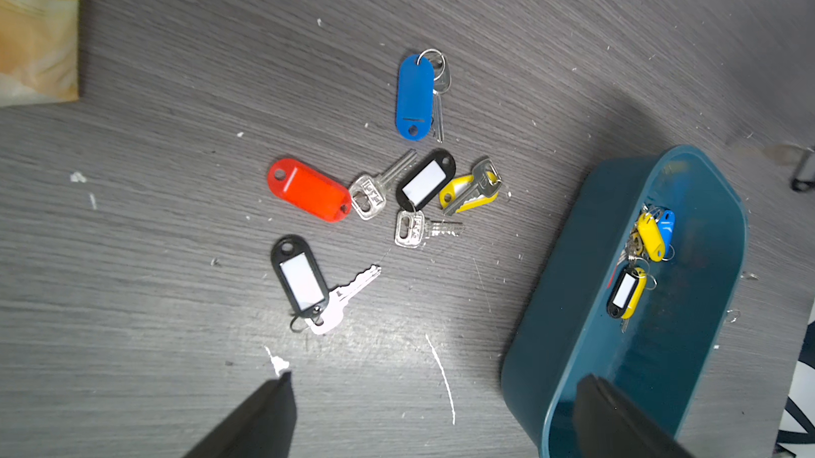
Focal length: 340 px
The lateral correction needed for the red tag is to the left.
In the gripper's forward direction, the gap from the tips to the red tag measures 11.6 centimetres.
